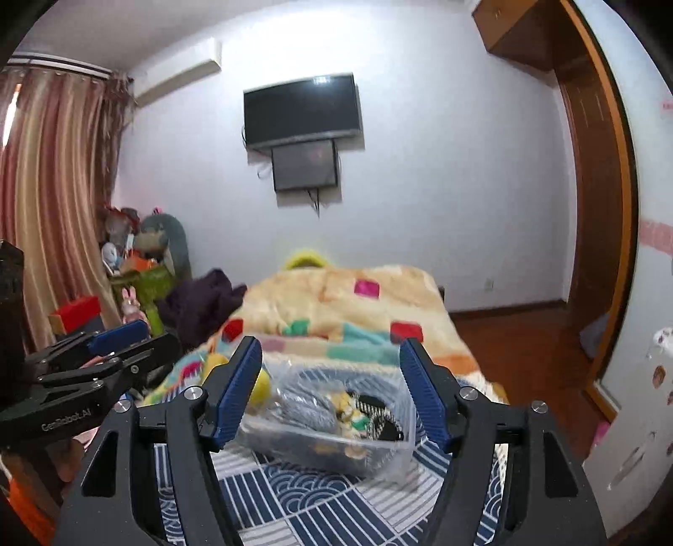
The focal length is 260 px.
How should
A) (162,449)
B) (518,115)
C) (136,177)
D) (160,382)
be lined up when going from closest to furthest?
1. (162,449)
2. (160,382)
3. (518,115)
4. (136,177)

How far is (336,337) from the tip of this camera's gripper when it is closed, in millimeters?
502

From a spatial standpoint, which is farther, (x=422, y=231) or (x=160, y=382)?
(x=422, y=231)

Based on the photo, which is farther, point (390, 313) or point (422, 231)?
point (422, 231)

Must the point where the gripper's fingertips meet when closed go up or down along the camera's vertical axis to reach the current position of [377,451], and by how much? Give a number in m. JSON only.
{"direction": "down", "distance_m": 0.110}

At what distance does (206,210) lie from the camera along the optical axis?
163.8 cm

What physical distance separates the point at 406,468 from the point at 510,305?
1959 millimetres

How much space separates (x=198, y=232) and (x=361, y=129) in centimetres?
130.4

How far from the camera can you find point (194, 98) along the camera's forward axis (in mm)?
1392

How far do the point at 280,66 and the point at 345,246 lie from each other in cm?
134.1

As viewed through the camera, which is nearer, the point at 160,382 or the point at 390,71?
the point at 160,382

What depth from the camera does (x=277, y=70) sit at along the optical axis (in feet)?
4.29

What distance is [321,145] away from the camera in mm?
1390

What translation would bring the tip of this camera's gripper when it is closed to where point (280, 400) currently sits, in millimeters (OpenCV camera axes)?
(-49, 84, 109)

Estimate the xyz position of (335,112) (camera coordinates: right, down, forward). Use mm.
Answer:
(39, -994, 1325)

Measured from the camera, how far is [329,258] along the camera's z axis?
65.63 inches

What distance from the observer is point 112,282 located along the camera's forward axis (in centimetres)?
133.6

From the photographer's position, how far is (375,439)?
218 millimetres

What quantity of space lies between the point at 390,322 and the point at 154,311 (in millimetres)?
973

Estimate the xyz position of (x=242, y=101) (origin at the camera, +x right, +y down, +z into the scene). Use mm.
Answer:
(-587, -1205, 1390)

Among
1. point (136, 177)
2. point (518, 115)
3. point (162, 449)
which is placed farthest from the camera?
point (136, 177)

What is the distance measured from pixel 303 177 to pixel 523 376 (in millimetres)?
1693

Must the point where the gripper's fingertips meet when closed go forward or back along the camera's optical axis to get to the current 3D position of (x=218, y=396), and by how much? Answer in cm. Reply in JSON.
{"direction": "back", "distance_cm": 5.3}

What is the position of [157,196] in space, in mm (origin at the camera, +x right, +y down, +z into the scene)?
(-1336, -643, 1632)

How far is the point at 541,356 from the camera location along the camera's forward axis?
1.12 m

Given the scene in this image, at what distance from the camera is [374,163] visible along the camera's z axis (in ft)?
4.78

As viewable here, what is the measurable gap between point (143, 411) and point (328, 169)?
60.28 inches
